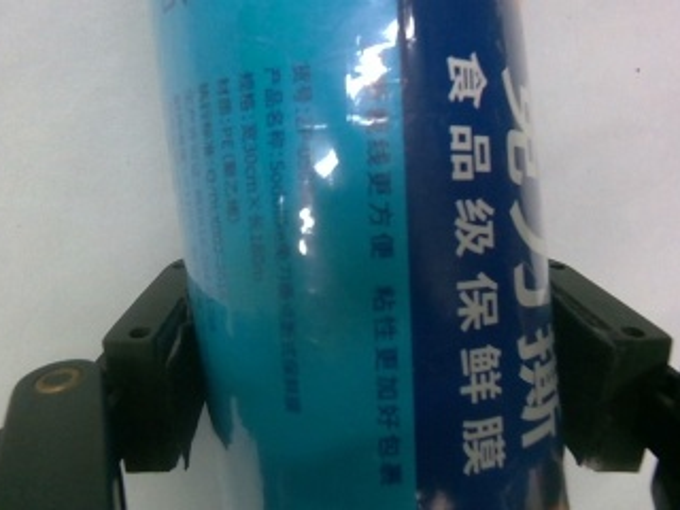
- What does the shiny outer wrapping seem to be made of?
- It seems to be made of glossy plastic.
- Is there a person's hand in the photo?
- No, there isn't
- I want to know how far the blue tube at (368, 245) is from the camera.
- 2.2 inches
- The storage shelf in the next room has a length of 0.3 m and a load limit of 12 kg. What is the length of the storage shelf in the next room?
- The storage shelf has a length of 0.3 m.
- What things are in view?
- A blue packaged roll, black gripper fingers, a white surface
